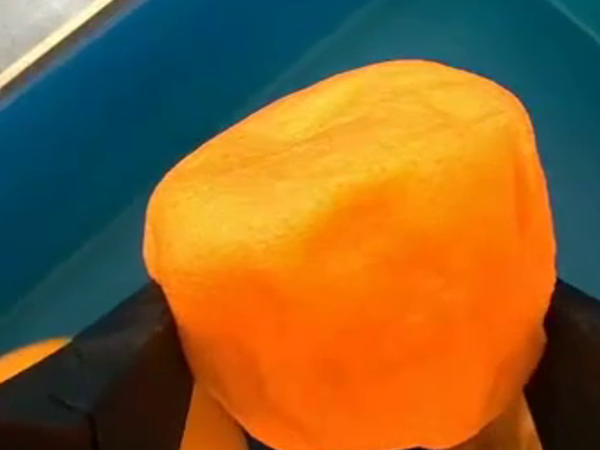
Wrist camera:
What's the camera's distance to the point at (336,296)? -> 3.2 inches
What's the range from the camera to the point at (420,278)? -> 3.3 inches
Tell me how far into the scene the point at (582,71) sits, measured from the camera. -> 7.4 inches
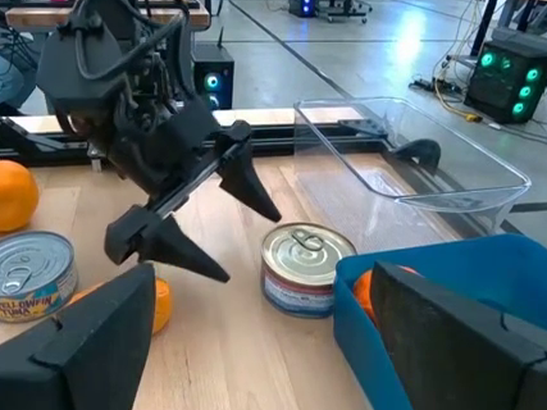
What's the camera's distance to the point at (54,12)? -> 59.3 inches
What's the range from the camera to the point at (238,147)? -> 15.6 inches
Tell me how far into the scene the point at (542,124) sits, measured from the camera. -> 126.0 inches
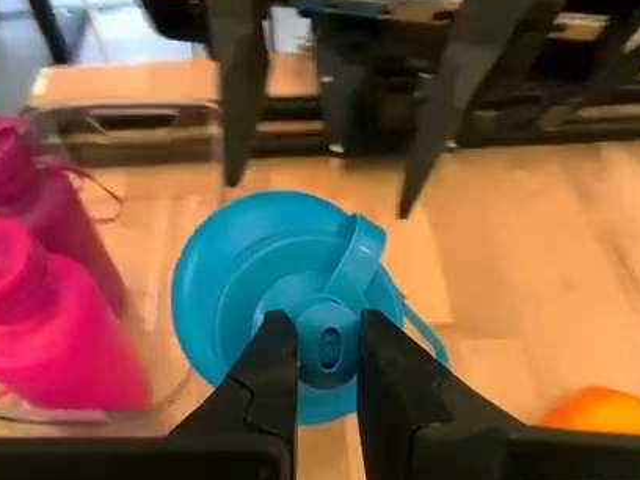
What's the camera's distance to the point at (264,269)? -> 4.5 inches
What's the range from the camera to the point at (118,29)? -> 85.1 inches
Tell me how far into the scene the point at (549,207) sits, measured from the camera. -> 19.4 inches
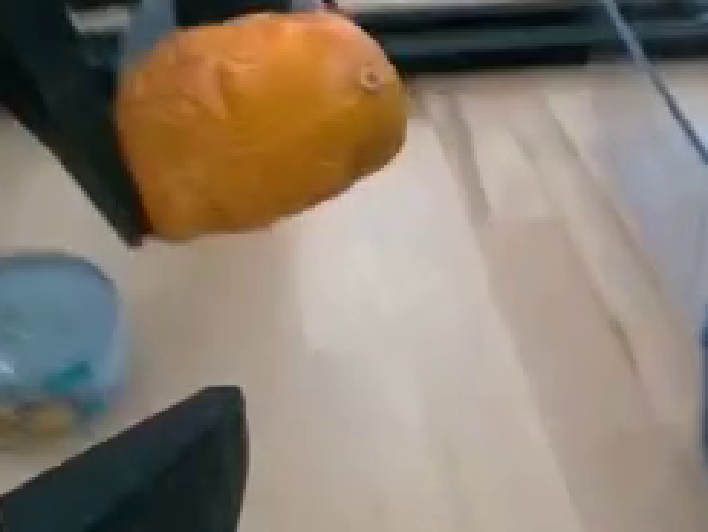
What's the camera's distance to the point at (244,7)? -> 10.7 inches
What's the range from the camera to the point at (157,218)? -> 9.7 inches
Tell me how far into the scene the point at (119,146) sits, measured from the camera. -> 9.7 inches
